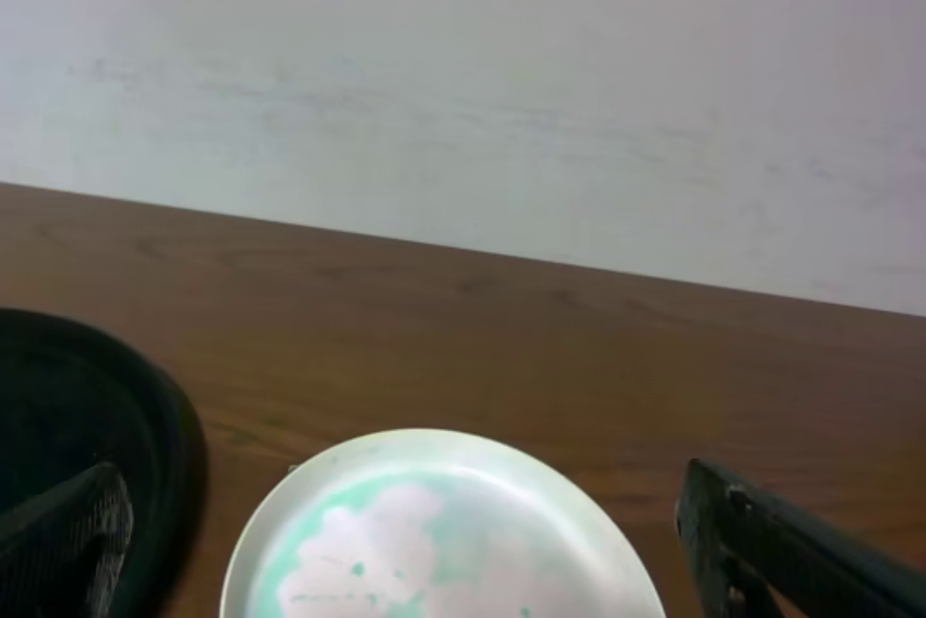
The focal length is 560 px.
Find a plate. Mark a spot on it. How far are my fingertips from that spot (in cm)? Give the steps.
Where the fingertips would meet: pixel (391, 511), depth ≈ 9.5 cm
Plate: pixel (422, 524), depth ≈ 29.0 cm
Ahead = object depth - fingertip depth = 29.0 - 9.5 = 19.5 cm
Right of the fingertips ≈ 1.6 cm
Down from the fingertips ≈ 7.9 cm
Total distance = √(ahead² + right² + down²) = √(19.5² + 1.6² + 7.9²) = 21.1 cm
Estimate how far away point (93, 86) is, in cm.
62.5
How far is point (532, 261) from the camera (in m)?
0.64
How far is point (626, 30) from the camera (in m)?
0.52
